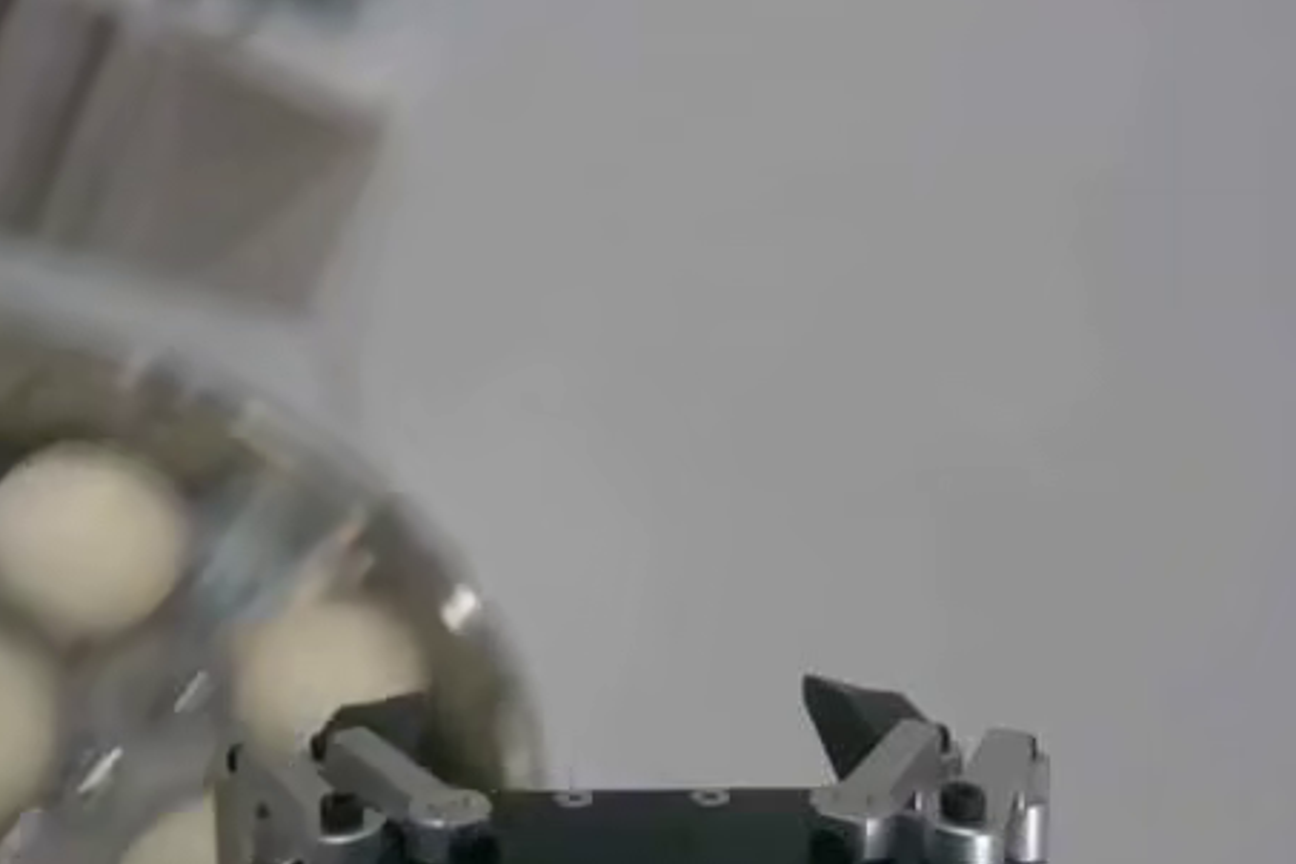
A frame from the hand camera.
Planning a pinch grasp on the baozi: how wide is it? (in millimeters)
76

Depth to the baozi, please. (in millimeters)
354

